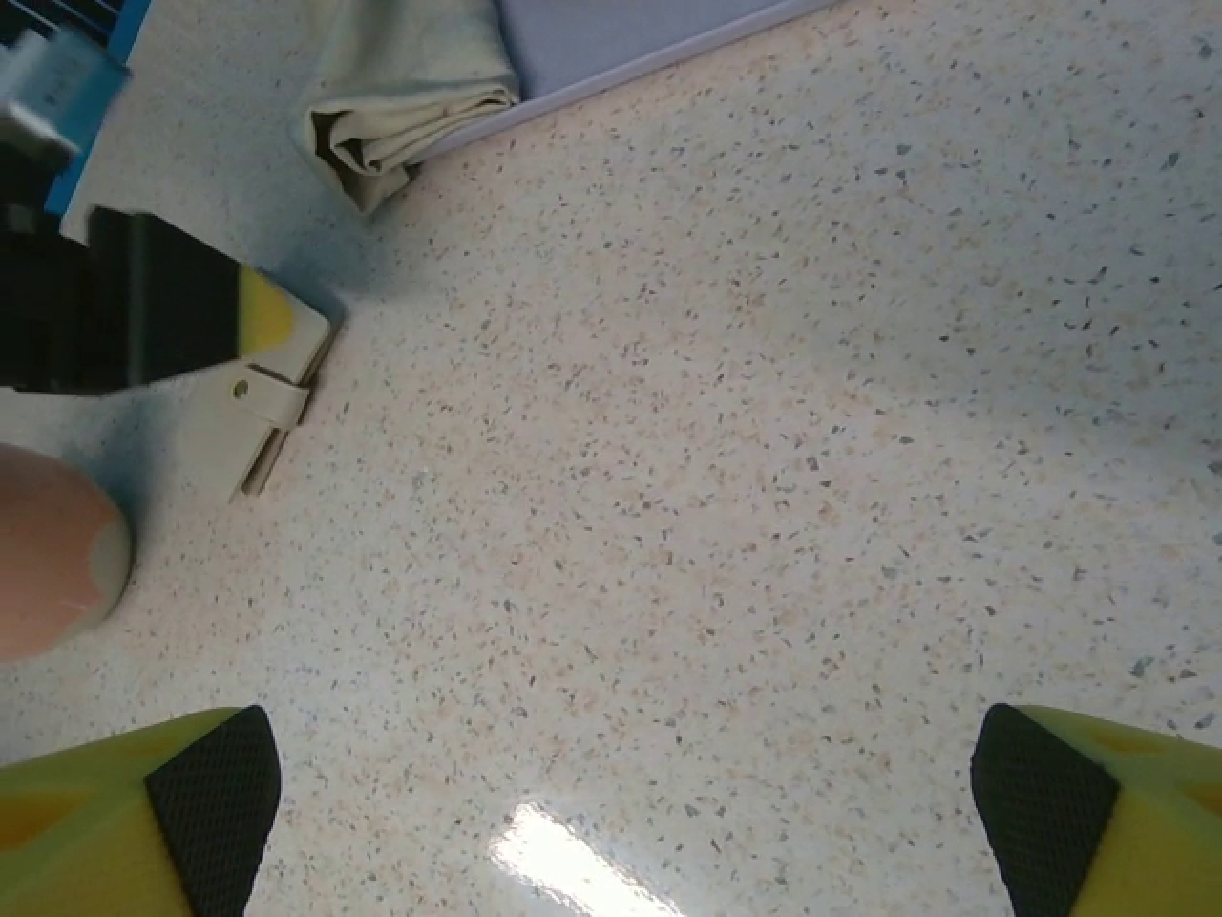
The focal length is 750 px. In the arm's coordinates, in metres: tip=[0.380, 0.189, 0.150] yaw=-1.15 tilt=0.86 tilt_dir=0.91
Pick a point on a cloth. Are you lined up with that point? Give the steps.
Cloth: at (411, 86)
Going straight down, the gripper lands at: (863, 701)
Offset right in the image ≈ -0.161 m
Offset up in the image ≈ 0.258 m
Image right, in the arm's axes = (cos(yaw), sin(yaw)) = (cos(-1.15), sin(-1.15)) = (0.408, -0.913)
Image up, in the arm's axes = (-sin(yaw), cos(yaw)) = (0.913, 0.408)
Move = offset right × image right + offset up × image up = -0.161 × (0.408, -0.913) + 0.258 × (0.913, 0.408) = (0.170, 0.252) m
Target = tip + move = (0.380, 0.189) + (0.170, 0.252) = (0.550, 0.441) m
Length of the move = √(0.170² + 0.252²) = 0.304 m
Lined up (within 0.02 m)? 0.304 ≥ 0.02, so no
